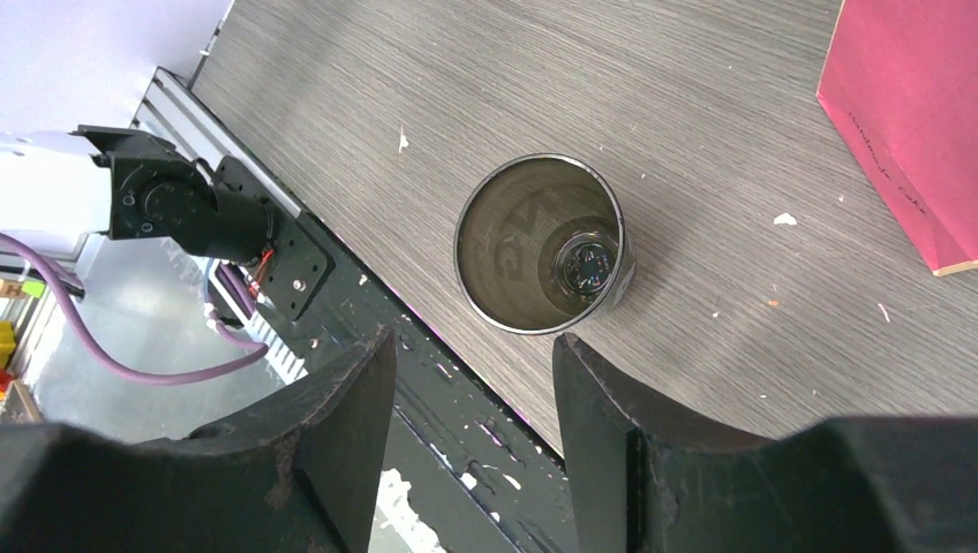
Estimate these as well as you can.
lateral delta fingertips to the pink bag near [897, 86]
Roughly is fine. Answer: 0.15 metres right
What's the remaining forward stroke to the pink bag? Roughly is fine. Answer: around 0.09 metres
